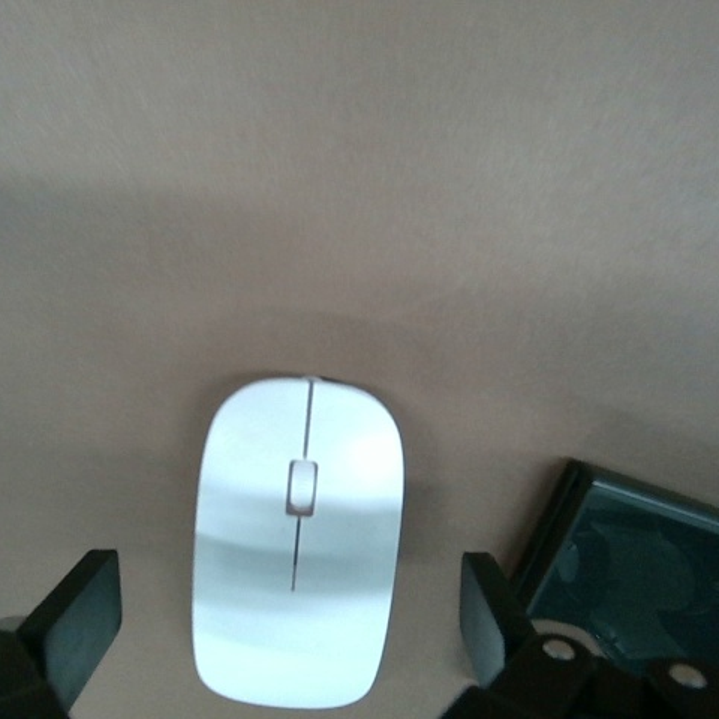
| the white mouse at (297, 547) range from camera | 157 mm |
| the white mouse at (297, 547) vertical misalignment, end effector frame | 14 mm up |
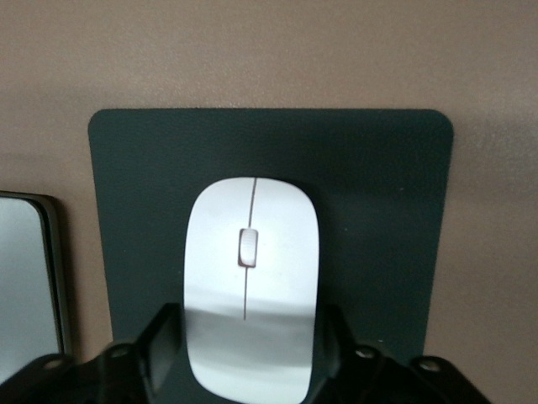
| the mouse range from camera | 139 mm |
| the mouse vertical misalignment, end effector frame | 32 mm up |
